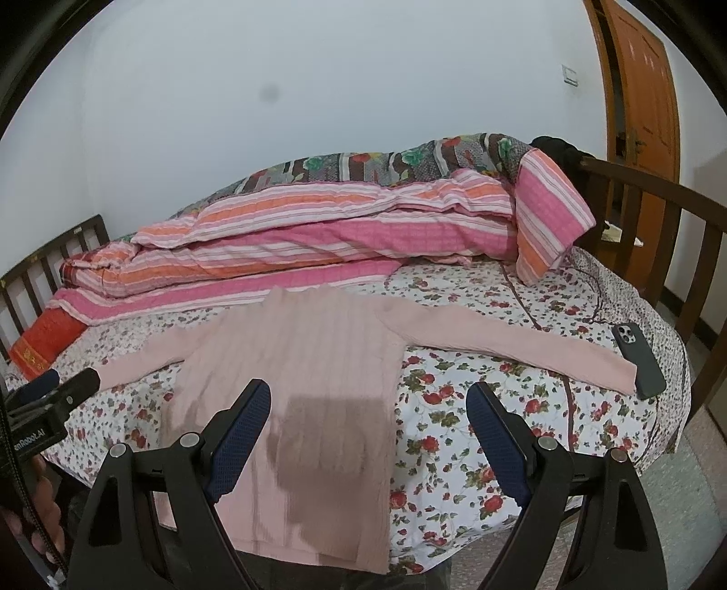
[INFO] the spot at pixel <388, 391>-the spot at pixel <411, 540> closer to camera: spot at pixel <411, 540>
[INFO] the spot at pixel <548, 242> depth (inches): 19
[INFO] far object the spot at pixel <154, 307> vs the spot at pixel <545, 303>: spot at pixel <154, 307>
[INFO] the spot at pixel <254, 344> depth estimate (inches): 18
[INFO] camera-to-spot at pixel <559, 120> distance (inches): 29
[INFO] spatial distance the spot at pixel <548, 242> to the spot at pixel <254, 344> (inches): 23
[INFO] estimated 3D distance, the spot at pixel <411, 540> to the spot at pixel <559, 120> (inches): 52
